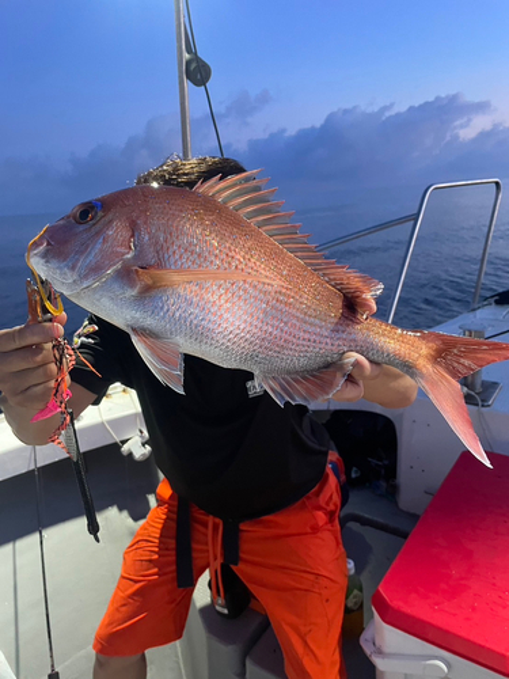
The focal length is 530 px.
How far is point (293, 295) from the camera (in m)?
0.69
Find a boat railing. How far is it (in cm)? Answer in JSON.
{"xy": [416, 232], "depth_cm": 133.1}
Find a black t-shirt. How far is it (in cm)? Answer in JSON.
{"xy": [213, 431], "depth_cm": 91.1}
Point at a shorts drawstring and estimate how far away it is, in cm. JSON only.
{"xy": [216, 564], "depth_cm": 90.7}
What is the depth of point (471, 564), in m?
0.77
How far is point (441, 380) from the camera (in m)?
0.73
